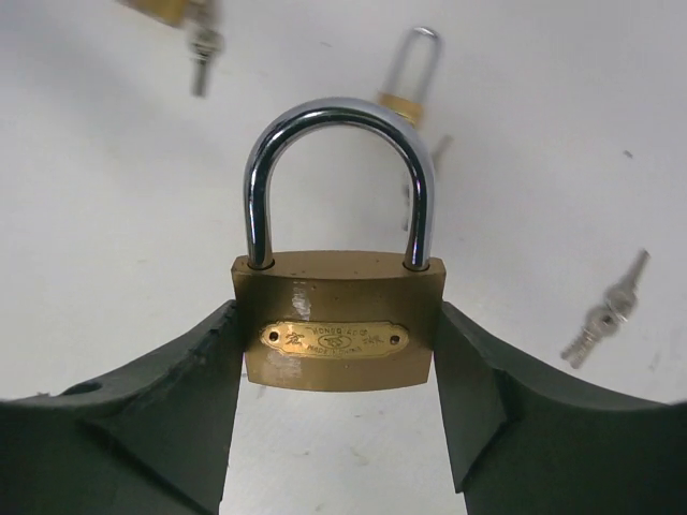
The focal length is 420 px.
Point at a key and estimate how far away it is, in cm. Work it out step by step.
Position in the image: (602, 324)
Edges: (566, 358), (613, 311)
Size in pixels = √((613 − 566)² + (358 − 311)²) = 66 px
Physical size ≈ 4.4 cm
Distance = focal length × physical size / size in pixels = 420 × 4.4 / 66 = 28.0 cm
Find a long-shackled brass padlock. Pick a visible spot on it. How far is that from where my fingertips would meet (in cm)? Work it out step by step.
Where the fingertips would meet: pixel (341, 310), depth ≈ 14.9 cm
Long-shackled brass padlock: pixel (335, 321), depth ≈ 13.1 cm
Forward = object depth − fingertip depth = 13.1 − 14.9 = -1.8 cm
Right of the fingertips ≈ -0.2 cm
Down from the fingertips ≈ 0.1 cm
Total distance = √(forward² + right² + down²) = √((-1.8)² + (-0.2)² + 0.1²) = 1.8 cm
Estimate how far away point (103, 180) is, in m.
0.301
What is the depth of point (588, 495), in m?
0.059
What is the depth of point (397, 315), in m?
0.132
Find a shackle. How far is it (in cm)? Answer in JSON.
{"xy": [308, 117], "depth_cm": 10.7}
